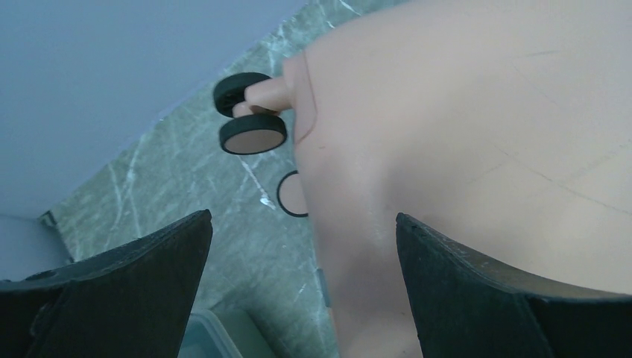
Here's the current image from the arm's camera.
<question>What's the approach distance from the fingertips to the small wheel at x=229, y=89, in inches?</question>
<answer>I'd say 4.9 in.</answer>
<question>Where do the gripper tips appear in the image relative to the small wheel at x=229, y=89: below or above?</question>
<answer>In the image, the gripper tips are below the small wheel at x=229, y=89.</answer>
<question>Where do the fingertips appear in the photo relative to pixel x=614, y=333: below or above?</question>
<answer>The fingertips appear above pixel x=614, y=333 in the photo.</answer>
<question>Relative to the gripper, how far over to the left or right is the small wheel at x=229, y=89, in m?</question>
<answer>My estimate is 0.060 m left.</answer>
